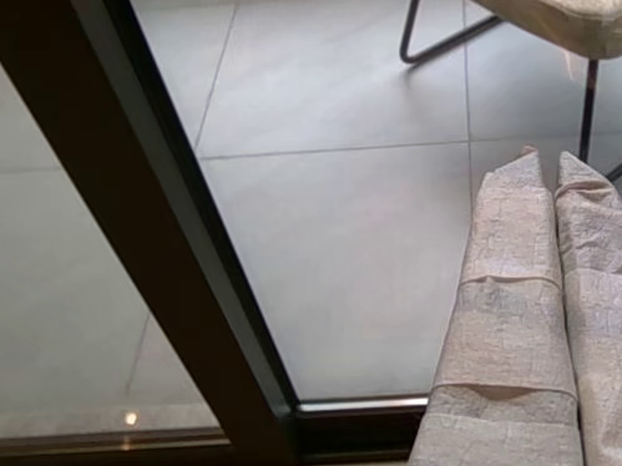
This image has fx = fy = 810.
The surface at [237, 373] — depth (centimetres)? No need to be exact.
110 centimetres
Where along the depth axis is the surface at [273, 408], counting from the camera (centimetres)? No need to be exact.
117 centimetres
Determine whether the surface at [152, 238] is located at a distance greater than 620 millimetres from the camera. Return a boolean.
true
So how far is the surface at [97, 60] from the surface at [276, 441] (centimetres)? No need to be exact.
67 centimetres
